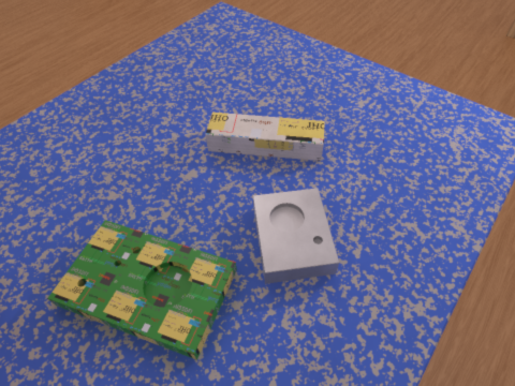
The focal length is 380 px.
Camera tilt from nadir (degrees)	37°
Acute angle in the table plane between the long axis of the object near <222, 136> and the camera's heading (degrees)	80°
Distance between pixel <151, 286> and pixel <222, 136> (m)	0.19 m
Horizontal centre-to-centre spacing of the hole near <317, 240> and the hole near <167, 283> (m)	0.15 m
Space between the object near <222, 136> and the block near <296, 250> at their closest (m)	0.06 m
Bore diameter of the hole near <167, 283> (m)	0.05 m
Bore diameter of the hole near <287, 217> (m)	0.04 m
